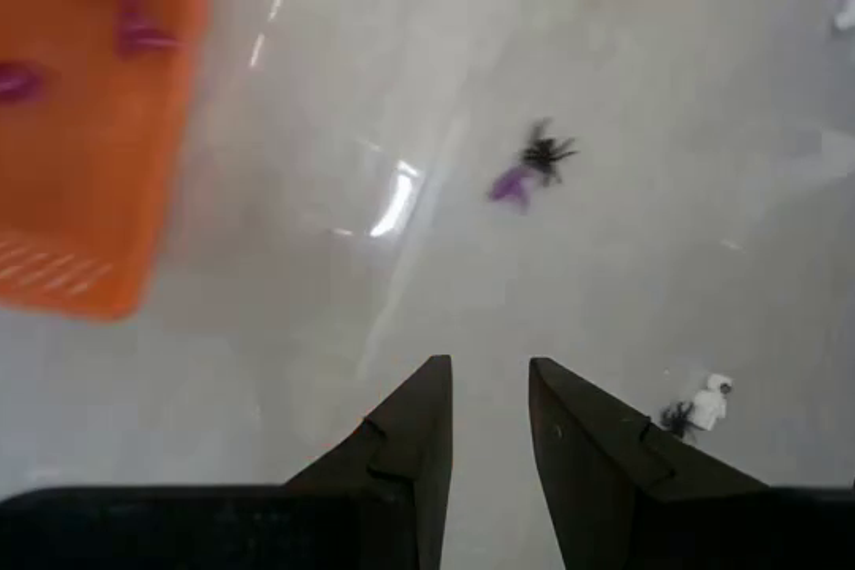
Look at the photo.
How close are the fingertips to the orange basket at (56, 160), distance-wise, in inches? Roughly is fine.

8 inches

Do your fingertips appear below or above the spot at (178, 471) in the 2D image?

above

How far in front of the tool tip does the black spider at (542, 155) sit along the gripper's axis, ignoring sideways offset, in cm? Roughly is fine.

18 centimetres

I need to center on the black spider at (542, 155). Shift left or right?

right

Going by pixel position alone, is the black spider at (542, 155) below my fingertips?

no

